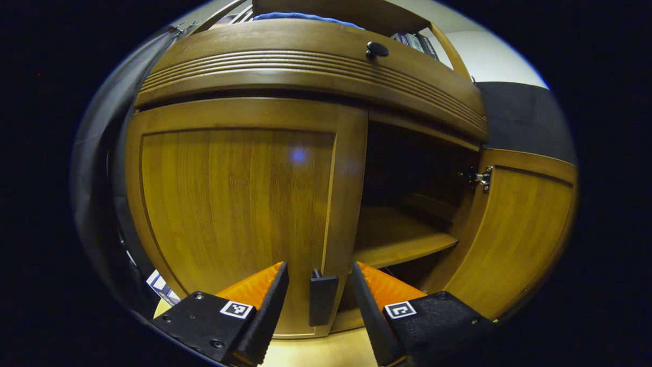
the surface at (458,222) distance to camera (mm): 268
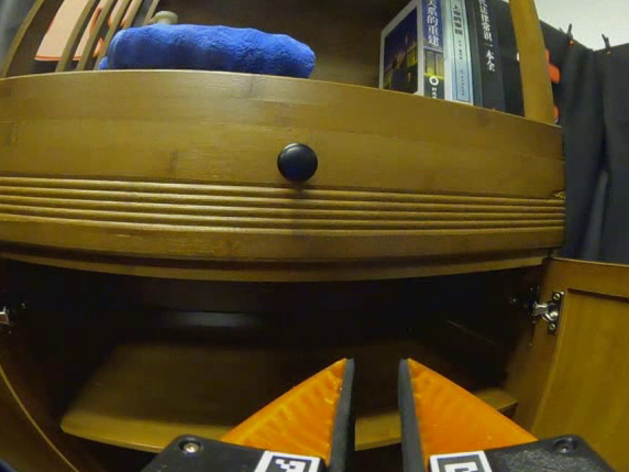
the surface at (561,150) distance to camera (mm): 270
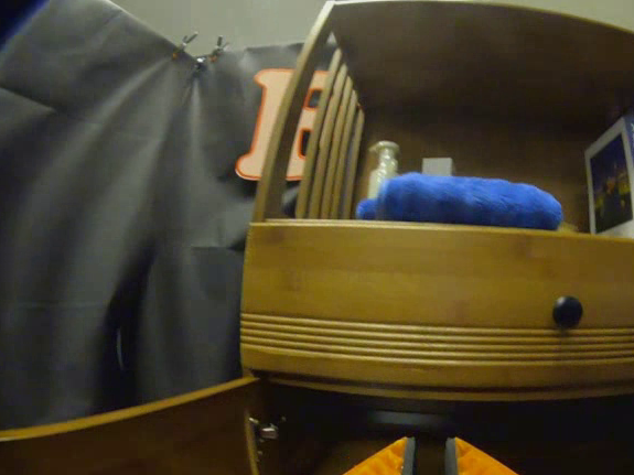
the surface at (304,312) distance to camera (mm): 276
